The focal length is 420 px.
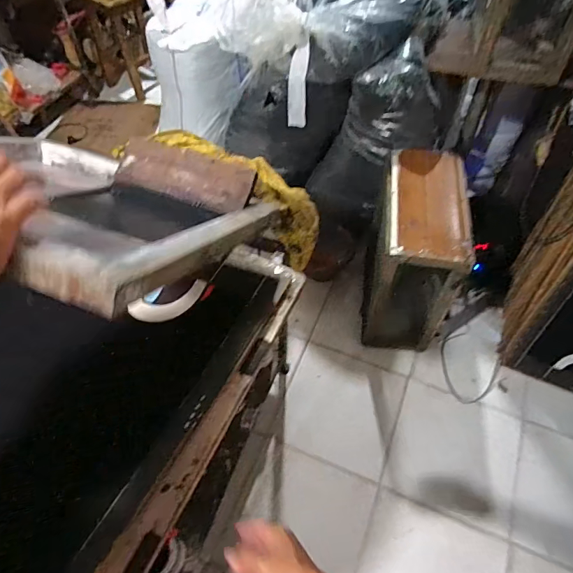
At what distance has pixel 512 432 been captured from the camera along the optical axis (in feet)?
4.641

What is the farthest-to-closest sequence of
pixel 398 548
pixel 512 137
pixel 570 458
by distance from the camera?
1. pixel 512 137
2. pixel 570 458
3. pixel 398 548

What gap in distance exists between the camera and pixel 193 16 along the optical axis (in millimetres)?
1712

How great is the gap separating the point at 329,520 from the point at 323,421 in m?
0.338

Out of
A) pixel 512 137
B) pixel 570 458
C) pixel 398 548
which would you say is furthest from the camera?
pixel 512 137

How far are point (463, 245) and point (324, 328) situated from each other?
705 mm

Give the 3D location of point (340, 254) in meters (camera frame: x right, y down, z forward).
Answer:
(0.241, -0.144, 1.849)

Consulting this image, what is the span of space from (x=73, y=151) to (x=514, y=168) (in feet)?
5.871

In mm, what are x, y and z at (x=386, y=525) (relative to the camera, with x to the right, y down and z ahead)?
(308, 735, 1267)

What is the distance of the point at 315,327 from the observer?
1706mm

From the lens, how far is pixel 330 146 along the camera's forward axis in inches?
65.75

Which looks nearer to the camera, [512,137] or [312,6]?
[312,6]

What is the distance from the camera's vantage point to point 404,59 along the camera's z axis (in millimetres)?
1340

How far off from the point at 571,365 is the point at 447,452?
55.6cm

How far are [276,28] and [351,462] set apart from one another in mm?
1483

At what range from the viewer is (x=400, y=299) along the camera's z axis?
1.575 metres

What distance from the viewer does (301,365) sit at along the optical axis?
5.213 ft

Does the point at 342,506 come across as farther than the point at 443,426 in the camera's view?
No

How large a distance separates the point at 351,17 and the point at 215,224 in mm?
1049

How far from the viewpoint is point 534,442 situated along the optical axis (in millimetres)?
1385

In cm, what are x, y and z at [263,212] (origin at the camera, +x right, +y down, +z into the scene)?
(-4.3, -13.7, 77.0)

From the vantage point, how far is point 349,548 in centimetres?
123.2
